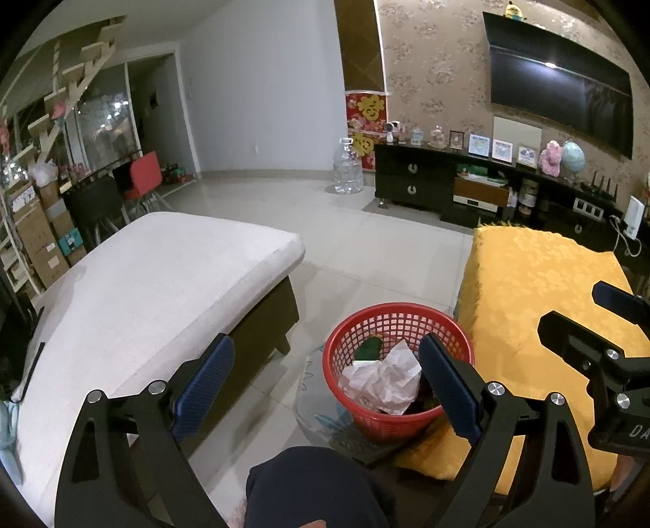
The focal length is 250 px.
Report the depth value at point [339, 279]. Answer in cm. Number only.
109
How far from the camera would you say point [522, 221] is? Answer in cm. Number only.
123
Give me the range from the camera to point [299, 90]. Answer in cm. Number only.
181
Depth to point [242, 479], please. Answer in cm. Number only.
46
